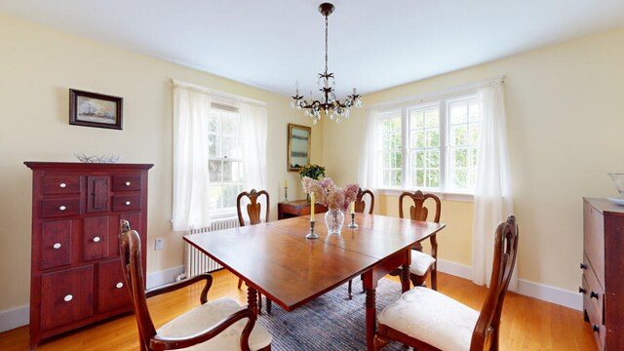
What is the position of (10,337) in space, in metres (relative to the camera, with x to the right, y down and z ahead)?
(-2.27, 1.22, 1.87)

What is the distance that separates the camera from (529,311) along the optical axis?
7.35ft

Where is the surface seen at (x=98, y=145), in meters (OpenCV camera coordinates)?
(-2.02, -0.28, 2.36)

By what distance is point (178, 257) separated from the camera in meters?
2.86

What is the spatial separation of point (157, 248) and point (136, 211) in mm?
743

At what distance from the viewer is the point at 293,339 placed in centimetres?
184

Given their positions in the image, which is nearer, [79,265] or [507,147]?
[79,265]

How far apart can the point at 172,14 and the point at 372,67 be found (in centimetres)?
204

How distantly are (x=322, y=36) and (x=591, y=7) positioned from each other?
2.02 m

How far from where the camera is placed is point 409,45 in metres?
2.39

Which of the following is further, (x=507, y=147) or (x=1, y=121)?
(x=507, y=147)

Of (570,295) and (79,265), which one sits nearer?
(79,265)

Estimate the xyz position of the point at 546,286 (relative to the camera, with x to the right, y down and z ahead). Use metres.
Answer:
(2.30, 1.08, 2.43)

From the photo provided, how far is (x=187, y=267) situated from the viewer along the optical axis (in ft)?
9.30

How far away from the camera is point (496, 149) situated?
2.63m

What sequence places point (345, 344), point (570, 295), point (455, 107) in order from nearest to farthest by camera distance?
point (345, 344)
point (570, 295)
point (455, 107)

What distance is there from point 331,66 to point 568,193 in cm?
266

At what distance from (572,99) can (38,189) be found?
4.45 m

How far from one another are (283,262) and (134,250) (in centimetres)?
67

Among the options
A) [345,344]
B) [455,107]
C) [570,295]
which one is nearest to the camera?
[345,344]

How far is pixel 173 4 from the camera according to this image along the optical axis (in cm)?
182

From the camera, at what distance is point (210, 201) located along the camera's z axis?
3070 millimetres

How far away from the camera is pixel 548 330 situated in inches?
77.6
